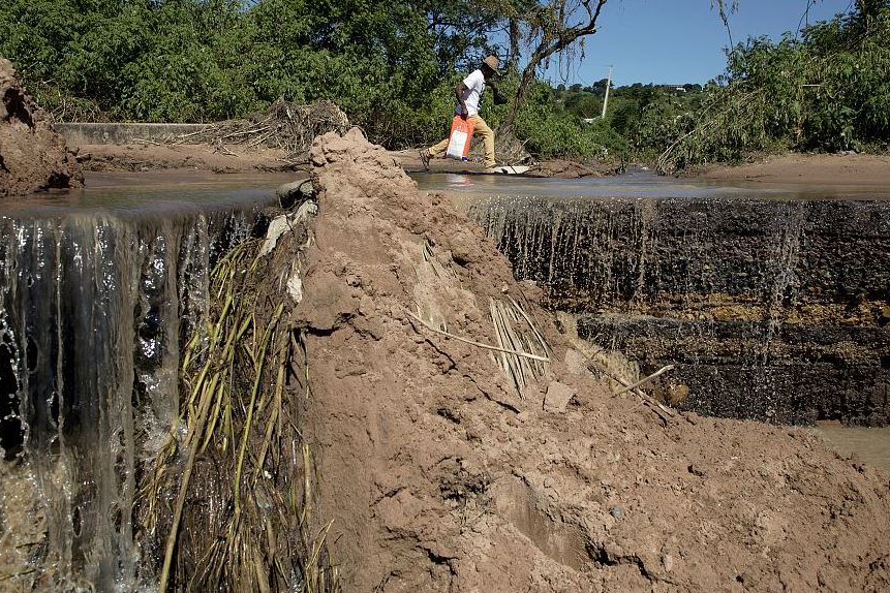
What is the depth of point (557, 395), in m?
2.949
